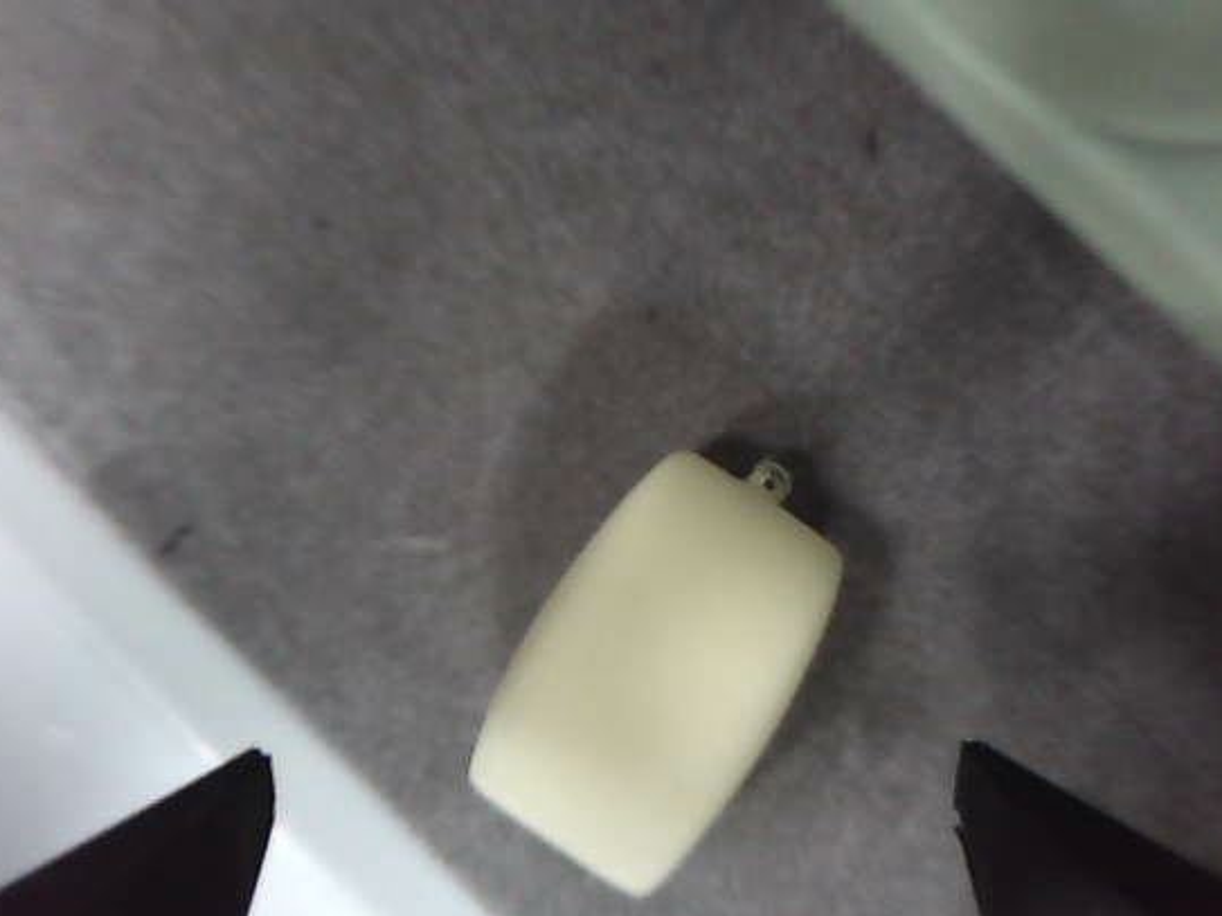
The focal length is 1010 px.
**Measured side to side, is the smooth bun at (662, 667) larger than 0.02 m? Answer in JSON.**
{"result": true}

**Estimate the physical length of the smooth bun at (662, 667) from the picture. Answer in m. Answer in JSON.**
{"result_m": 0.069}

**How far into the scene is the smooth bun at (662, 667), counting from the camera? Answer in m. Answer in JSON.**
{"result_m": 0.144}

